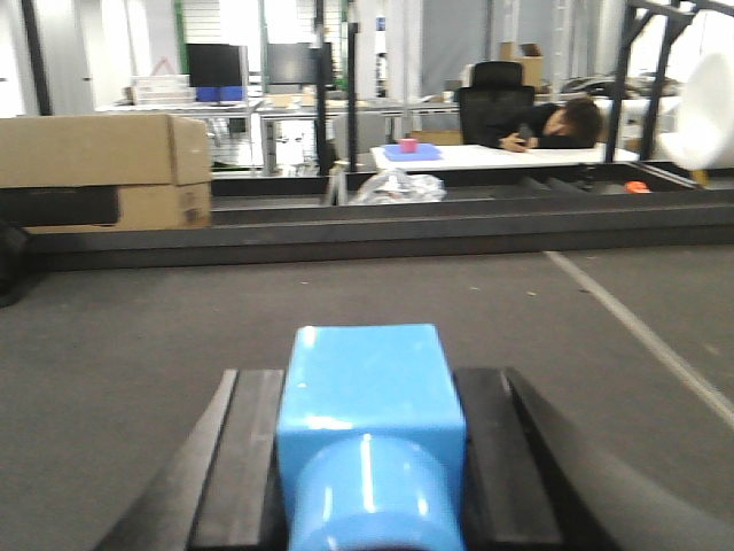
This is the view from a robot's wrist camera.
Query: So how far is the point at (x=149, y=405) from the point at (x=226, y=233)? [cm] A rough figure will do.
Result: ~47 centimeters
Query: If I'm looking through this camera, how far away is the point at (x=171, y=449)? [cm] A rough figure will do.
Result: ~58 centimeters
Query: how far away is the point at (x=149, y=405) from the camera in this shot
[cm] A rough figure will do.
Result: ~66 centimeters
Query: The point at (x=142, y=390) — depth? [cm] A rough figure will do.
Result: ~69 centimeters
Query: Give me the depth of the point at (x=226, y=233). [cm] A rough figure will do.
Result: ~108 centimeters
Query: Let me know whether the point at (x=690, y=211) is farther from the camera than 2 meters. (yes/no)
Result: no
